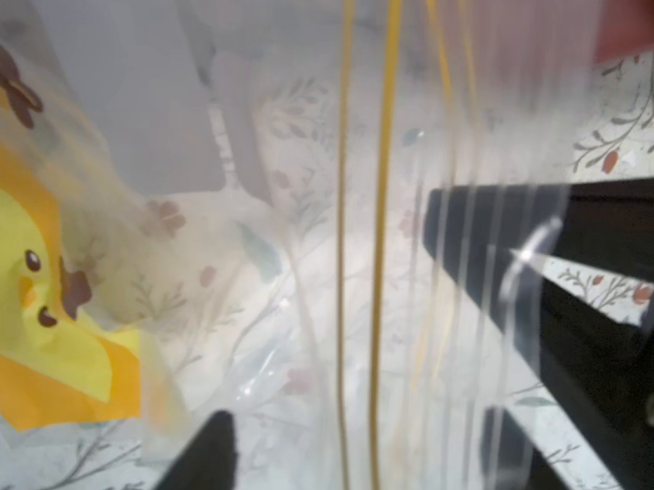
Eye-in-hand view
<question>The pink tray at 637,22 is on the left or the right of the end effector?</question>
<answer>right</answer>
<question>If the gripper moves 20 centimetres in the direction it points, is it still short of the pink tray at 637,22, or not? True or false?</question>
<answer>false</answer>
